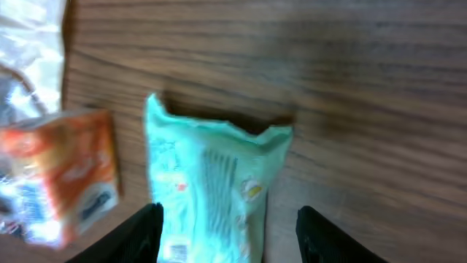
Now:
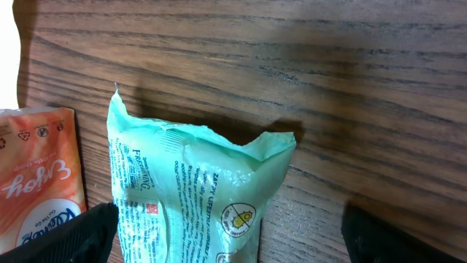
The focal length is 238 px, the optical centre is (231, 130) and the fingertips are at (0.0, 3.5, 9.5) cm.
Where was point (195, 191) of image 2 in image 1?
[218, 172]
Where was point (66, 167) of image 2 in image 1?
[105, 157]
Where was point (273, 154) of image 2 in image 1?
[276, 143]
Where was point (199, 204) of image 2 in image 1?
[221, 182]
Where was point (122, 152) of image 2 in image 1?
[158, 144]
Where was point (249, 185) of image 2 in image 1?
[259, 166]
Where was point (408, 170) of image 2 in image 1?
[375, 150]
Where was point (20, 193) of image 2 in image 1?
[74, 179]
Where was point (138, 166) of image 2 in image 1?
[171, 155]
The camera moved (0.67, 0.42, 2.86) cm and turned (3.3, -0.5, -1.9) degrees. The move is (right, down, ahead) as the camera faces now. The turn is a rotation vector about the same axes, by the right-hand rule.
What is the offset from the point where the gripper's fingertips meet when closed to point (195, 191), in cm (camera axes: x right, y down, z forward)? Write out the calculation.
Same point in image 1: (218, 172)
Lens distortion: small
Corrected for the turn = (218, 172) rotated by (-3.3, 0.5, 1.9) degrees = (218, 186)
Shift in x = 218 − 195 = 23 px
Pixels from centre = 218 − 231 = -13 px
Depth = (focal length × move right − pixels from centre × move ahead) / shift = (238 × 0.67 − (-13) × 2.86) / 23 = (159.46 − (-37.18)) / 23 = 196.64 / 23 = 8.5 cm
Right of the camera = (x − centre x) × depth / focal length = (195 − 231) × 8.5 / 238 = -1.3 cm
Down from the camera = (y − centre y) × depth / focal length = (191 − 130) × 8.5 / 238 = 2.2 cm
From the fingertips = (right, down, depth) − fingertips = (-1.3, 2.2, 8.5) − (0.0, 3.5, 9.5) = (-1.3, -1.3, -1.0) cm
Is that point where the fingertips would close? maybe
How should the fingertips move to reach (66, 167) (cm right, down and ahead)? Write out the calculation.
Same point in image 1: (105, 157)
Lens distortion: small
Corrected for the turn = (105, 157) rotated by (-3.3, 0.5, 1.9) degrees = (106, 167)
Shift in x = 106 − 66 = 40 px
Pixels from centre = 106 − 231 = -125 px
Depth = (focal length × move right − pixels from centre × move ahead) / shift = (238 × 0.67 − (-125) × 2.86) / 40 = (159.46 − (-357.5)) / 40 = 516.96 / 40 = 12.9 cm
Right of the camera ≈ -9.1 cm
Down from the camera ≈ 2.0 cm
From the fingertips = (right, down, depth) − fingertips = (-9.1, 2.0, 12.9) − (0.0, 3.5, 9.5) = (-9.1, -1.5, 3.4) cm
Is that point where the fingertips would close? no
